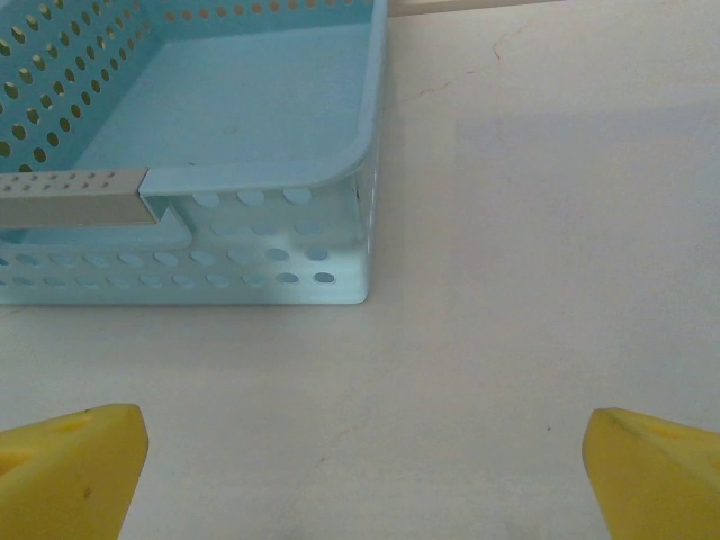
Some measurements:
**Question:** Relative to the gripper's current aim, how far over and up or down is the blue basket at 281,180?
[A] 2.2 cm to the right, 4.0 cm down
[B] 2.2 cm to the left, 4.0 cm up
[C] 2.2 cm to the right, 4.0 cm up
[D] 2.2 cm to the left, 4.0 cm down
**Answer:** [B]

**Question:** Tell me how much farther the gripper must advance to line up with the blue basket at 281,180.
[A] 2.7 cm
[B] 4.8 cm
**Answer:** [B]

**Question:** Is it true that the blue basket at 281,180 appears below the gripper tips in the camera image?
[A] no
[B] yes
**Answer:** [A]

